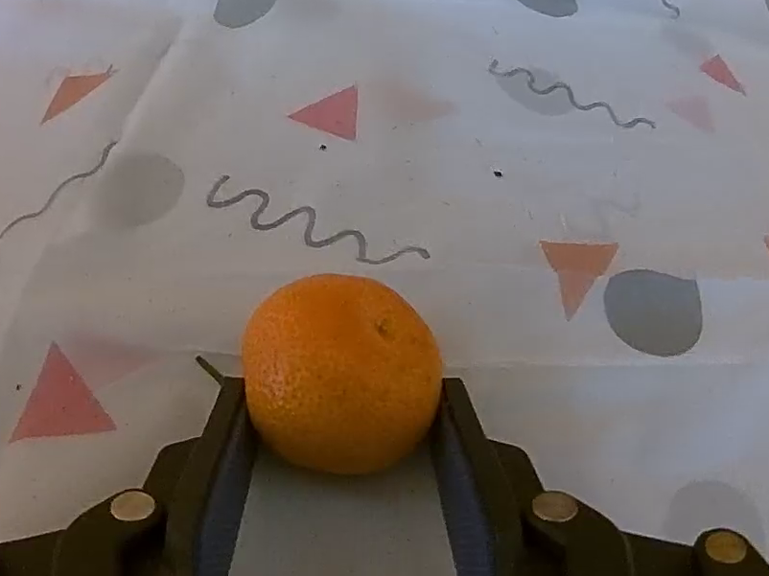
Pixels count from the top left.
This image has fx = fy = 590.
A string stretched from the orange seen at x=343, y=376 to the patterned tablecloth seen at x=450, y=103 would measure 5.0 inches.
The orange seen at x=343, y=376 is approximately 1.5 inches in width.
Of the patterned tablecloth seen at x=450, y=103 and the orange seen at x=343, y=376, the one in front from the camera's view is the orange.
